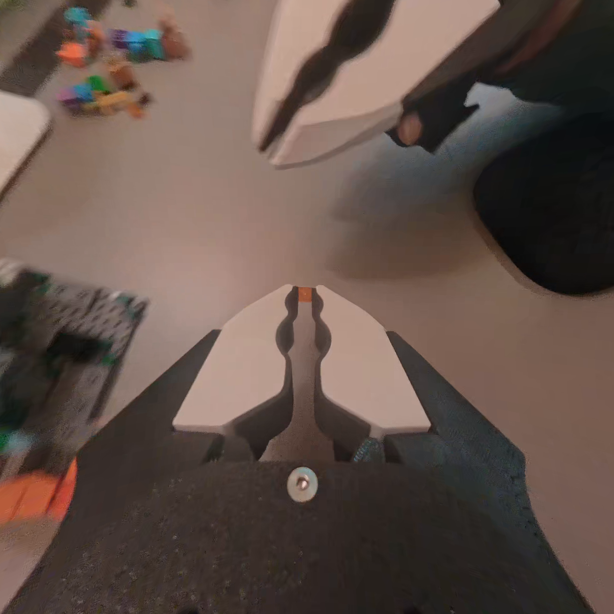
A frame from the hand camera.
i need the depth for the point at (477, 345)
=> 177 mm.
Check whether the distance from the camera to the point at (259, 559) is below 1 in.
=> No.
